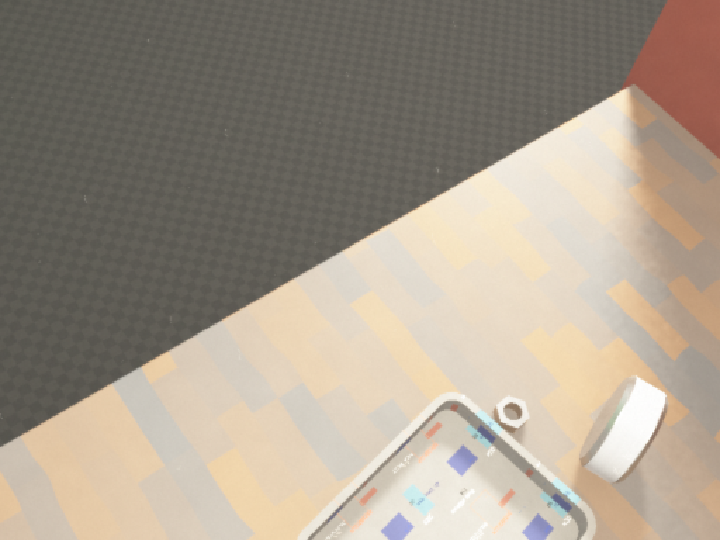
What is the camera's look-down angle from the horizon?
approx. 58 deg
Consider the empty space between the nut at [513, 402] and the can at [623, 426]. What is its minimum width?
approx. 1.9 inches
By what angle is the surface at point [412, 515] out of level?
approx. 0 deg
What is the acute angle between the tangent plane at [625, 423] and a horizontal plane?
approx. 24 deg
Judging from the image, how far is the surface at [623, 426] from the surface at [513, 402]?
approx. 4.0 inches
